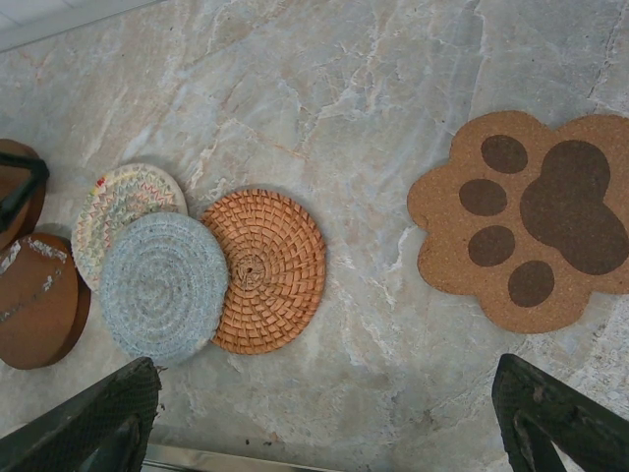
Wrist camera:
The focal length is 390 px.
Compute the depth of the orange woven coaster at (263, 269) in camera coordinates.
~246 mm
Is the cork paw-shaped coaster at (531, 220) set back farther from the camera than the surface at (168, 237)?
no
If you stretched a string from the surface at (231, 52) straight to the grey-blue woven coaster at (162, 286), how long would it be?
~179 mm
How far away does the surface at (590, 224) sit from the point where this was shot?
~188 mm
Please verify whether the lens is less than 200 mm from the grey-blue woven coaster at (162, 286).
no
